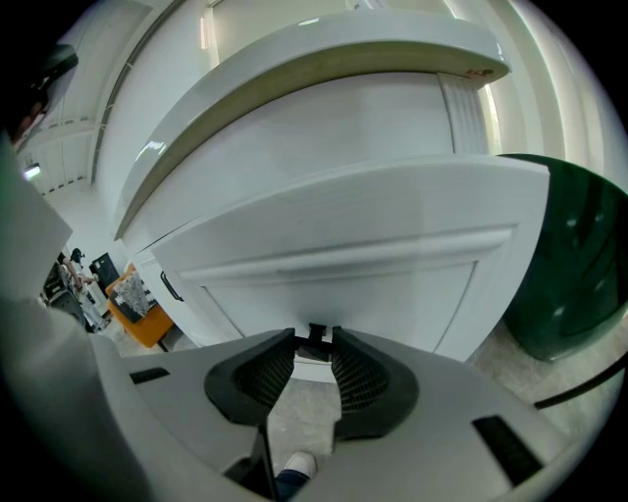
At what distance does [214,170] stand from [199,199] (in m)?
0.057

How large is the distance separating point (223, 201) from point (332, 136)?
6.28 inches

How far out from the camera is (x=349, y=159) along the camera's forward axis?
126mm

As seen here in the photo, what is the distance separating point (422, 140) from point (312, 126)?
10.7 centimetres

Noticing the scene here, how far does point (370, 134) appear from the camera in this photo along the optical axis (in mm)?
109

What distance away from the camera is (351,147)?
119 mm

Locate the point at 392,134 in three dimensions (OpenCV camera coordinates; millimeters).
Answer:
(72, -114, 104)

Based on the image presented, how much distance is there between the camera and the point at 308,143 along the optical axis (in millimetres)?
125

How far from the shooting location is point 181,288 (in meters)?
0.319

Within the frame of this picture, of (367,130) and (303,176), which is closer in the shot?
(367,130)

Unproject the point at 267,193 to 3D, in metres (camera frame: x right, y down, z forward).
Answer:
(-0.055, -0.075, 0.160)

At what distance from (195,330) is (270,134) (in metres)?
0.709

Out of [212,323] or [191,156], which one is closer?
[191,156]

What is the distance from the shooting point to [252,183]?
15.8 cm

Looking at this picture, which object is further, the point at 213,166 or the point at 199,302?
the point at 199,302

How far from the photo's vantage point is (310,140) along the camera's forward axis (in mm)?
123

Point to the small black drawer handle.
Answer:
(318,339)

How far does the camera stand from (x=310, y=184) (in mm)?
145
